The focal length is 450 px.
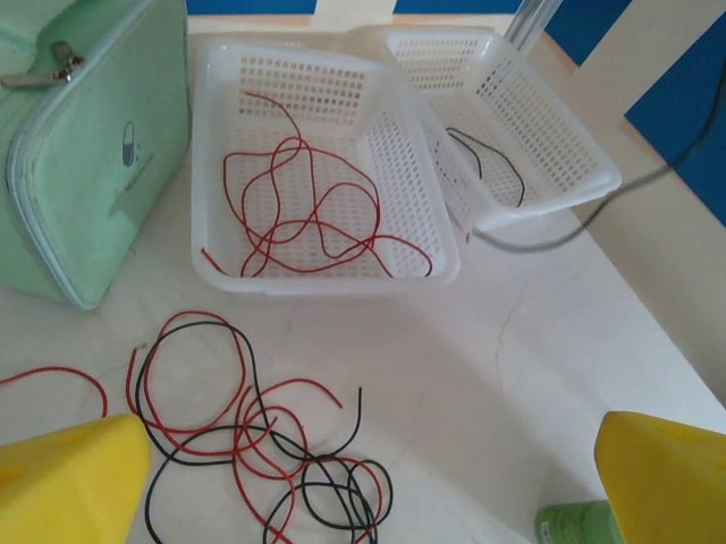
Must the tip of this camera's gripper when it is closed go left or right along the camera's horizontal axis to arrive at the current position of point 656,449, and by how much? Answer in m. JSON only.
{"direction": "right", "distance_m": 0.048}

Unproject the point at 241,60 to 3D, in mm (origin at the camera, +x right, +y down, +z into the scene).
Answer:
(-154, -264, 556)

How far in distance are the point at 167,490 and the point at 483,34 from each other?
2.527ft

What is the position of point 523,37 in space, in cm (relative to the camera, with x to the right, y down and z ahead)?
(27.8, -40.6, 76.9)

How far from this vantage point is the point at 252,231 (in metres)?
0.520

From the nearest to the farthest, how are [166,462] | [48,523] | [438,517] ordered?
[48,523]
[166,462]
[438,517]

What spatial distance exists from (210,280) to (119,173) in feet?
0.419

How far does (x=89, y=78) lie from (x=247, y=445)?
1.071 ft

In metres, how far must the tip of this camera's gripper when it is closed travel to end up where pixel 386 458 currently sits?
0.387

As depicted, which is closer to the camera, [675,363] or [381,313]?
[381,313]

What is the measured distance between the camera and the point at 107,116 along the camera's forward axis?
34.0 cm

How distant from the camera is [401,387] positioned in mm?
490

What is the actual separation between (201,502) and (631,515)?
0.390 m

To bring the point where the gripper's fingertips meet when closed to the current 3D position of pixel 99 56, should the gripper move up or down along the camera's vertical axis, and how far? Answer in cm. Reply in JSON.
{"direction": "up", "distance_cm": 18.4}

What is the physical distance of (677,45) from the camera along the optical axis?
0.600 meters

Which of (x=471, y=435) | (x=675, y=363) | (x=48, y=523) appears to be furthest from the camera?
(x=675, y=363)

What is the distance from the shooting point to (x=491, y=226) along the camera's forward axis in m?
0.601

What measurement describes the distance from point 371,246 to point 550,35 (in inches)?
20.16

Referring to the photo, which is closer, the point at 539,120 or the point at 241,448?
the point at 241,448

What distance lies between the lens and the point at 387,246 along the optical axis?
0.567 metres

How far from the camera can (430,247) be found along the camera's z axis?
49.7 centimetres

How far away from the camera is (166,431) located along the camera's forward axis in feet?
1.318

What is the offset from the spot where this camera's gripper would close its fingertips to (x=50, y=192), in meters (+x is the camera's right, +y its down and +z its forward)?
(-0.211, -0.088, 0.202)

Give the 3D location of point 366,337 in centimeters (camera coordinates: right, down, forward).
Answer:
(0.4, 7.5, 50.9)

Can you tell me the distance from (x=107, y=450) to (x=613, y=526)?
0.425 metres

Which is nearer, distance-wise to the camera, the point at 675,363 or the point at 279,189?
the point at 279,189

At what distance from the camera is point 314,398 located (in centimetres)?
45.7
